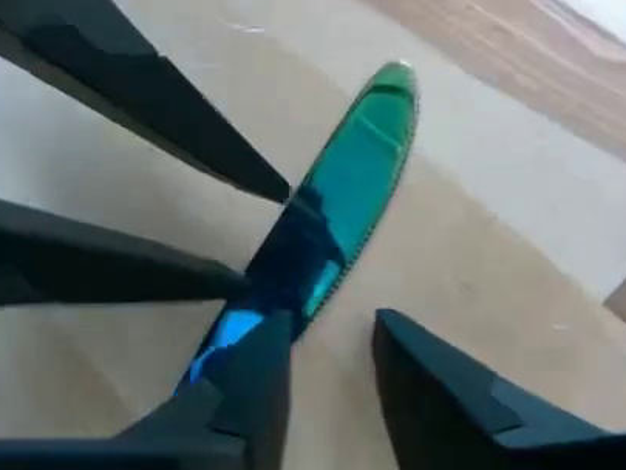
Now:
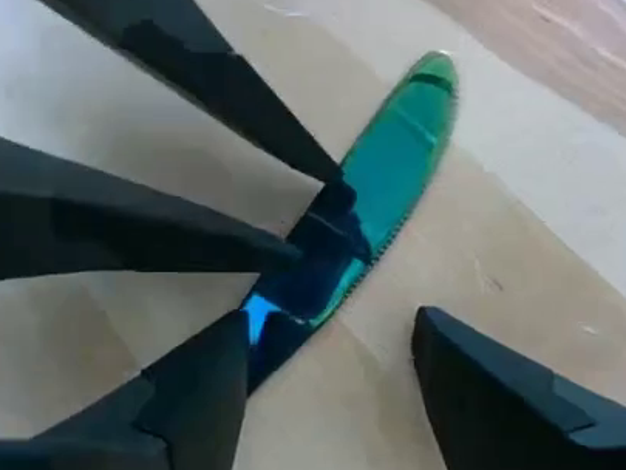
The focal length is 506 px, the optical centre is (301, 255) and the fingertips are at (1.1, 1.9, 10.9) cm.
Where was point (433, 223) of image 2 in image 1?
[401, 228]
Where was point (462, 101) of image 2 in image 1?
[423, 109]
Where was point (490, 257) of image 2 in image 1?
[457, 259]
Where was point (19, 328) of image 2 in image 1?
out of view
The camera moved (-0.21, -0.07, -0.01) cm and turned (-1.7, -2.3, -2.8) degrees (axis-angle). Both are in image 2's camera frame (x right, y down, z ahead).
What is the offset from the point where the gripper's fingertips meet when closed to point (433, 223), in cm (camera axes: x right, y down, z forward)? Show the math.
Match in image 1: (401, 228)
Lens distortion: small
With the camera's turn undone = (401, 228) rotated by (1.7, 2.3, 2.8) degrees = (424, 218)
Shift in x = 424 − 433 = -9 px, too small to triangulate
Estimated depth ≈ 11.5 cm
Right of the camera = (x − centre x) × depth ÷ focal length = (433 − 301) × 11.5 ÷ 506 = 3.0 cm
Down from the camera = (y − centre y) × depth ÷ focal length = (223 − 255) × 11.5 ÷ 506 = -0.7 cm
Offset = (right, down, depth) − fingertips = (3.0, -0.7, 11.5) − (1.1, 1.9, 10.9) = (1.9, -2.6, 0.6) cm
Is that point where the fingertips would close? no
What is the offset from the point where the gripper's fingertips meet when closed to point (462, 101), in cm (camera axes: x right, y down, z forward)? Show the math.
Match in image 1: (423, 109)
Lens distortion: small
With the camera's turn undone = (423, 109) rotated by (1.7, 2.3, 2.8) degrees = (453, 98)
Shift in x = 453 − 462 = -9 px, too small to triangulate
Estimated depth ≈ 11.7 cm
Right of the camera = (x − centre x) × depth ÷ focal length = (462 − 301) × 11.7 ÷ 506 = 3.7 cm
Down from the camera = (y − centre y) × depth ÷ focal length = (101 − 255) × 11.7 ÷ 506 = -3.6 cm
Offset = (right, down, depth) − fingertips = (3.7, -3.6, 11.7) − (1.1, 1.9, 10.9) = (2.6, -5.5, 0.8) cm
Is that point where the fingertips would close? no
